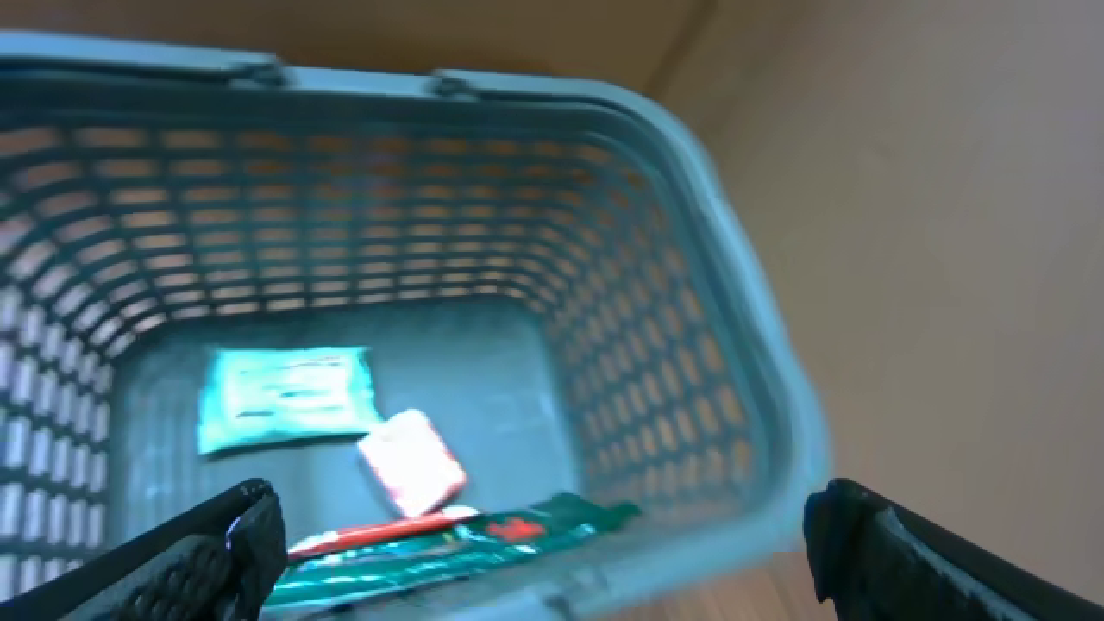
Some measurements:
Prompt: Of the two upright gridlines in a rule-of-thirds overlay, which one, left or right, is closer to the green packet at x=285, y=397?
[1] left
[2] right
Response: [1]

Prompt: Rotating the image by a full turn, which half holds the green packet at x=285, y=397, left or right?
[1] left
[2] right
Response: [1]

